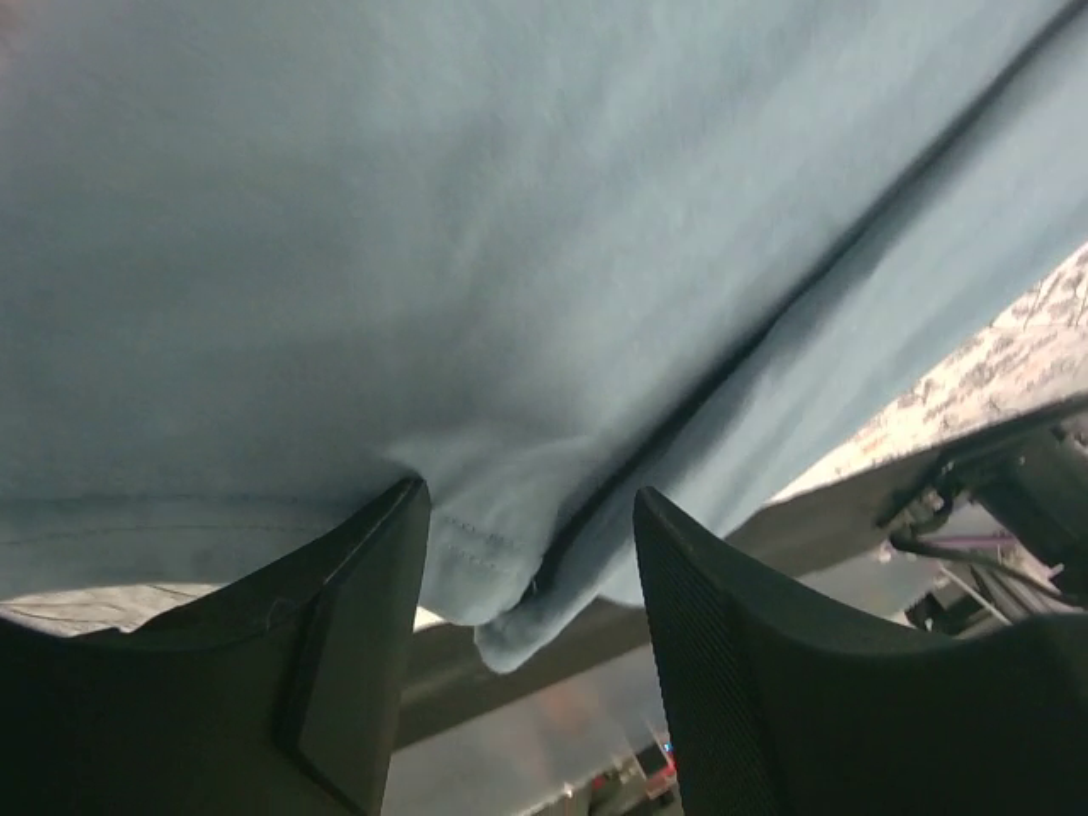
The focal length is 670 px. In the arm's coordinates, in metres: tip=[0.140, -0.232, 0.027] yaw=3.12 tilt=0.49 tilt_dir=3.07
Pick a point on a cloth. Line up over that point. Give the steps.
Cloth: pixel (510, 255)
Spot straight below the gripper: (496, 448)
Error right in the image ≈ 0.005 m
Error up in the image ≈ 0.054 m
Image right, in the arm's axes = (cos(yaw), sin(yaw)) = (cos(3.12), sin(3.12)) = (-1.000, 0.022)
Image up, in the arm's axes = (-sin(yaw), cos(yaw)) = (-0.022, -1.000)
Move = error right × image right + error up × image up = 0.005 × (-1.000, 0.022) + 0.054 × (-0.022, -1.000) = (-0.006, -0.054) m
Target = tip + move = (0.140, -0.232) + (-0.006, -0.054) = (0.134, -0.286) m
Distance to move = √((-0.006)² + (-0.054)²) = 0.054 m
Lined up before the move (within 0.02 m)? 0.054 ≥ 0.02, so no
